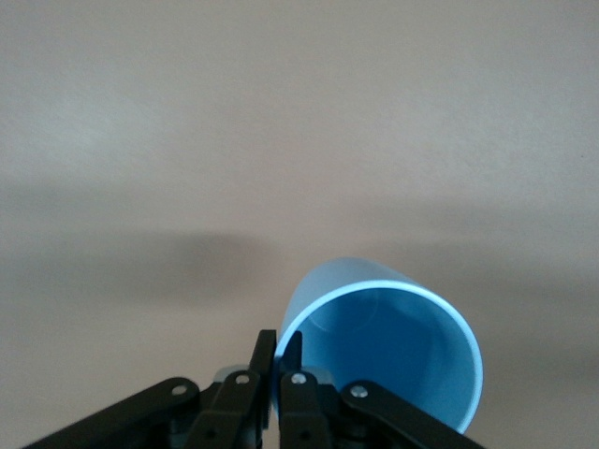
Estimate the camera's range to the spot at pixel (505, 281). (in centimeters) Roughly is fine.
~42 cm
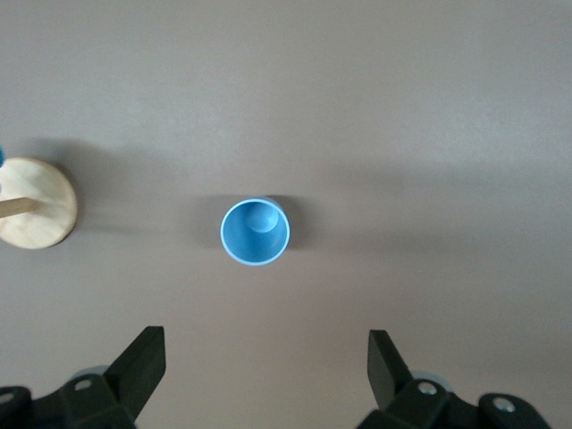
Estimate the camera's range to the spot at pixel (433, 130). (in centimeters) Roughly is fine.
~48 cm
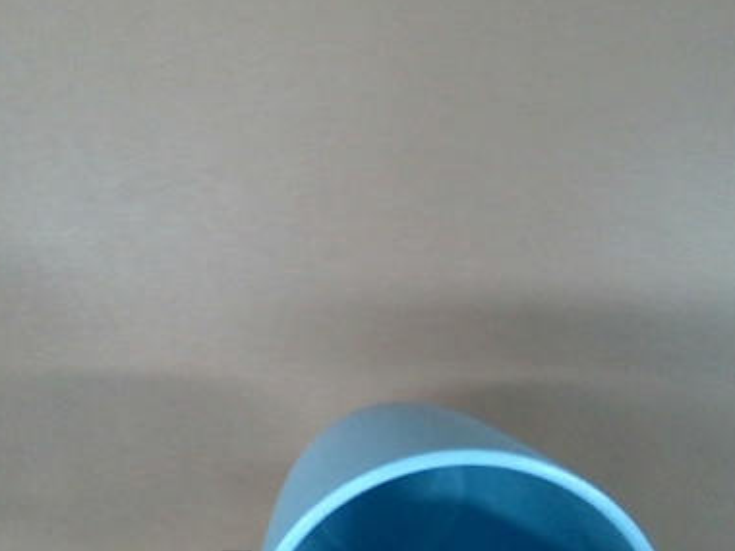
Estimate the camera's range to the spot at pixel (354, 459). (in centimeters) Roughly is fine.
~16 cm
